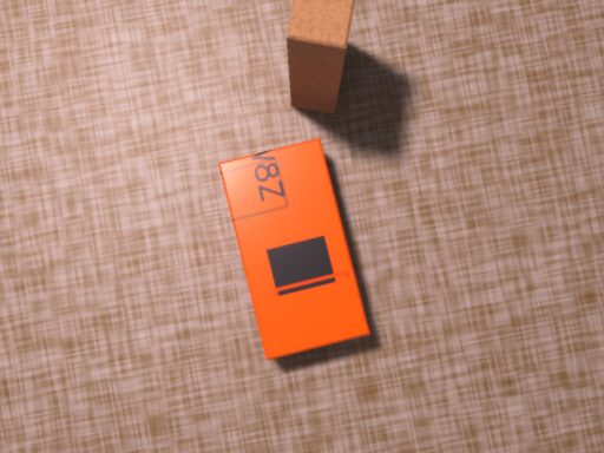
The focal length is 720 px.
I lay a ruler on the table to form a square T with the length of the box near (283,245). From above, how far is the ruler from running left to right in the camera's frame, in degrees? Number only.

12

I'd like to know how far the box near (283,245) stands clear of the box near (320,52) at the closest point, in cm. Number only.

1.5

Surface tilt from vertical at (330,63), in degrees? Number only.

0

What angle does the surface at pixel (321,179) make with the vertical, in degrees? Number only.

89

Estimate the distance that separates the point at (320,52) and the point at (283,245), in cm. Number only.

8.0

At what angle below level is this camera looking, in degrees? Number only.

86

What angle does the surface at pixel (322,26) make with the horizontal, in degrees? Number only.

0

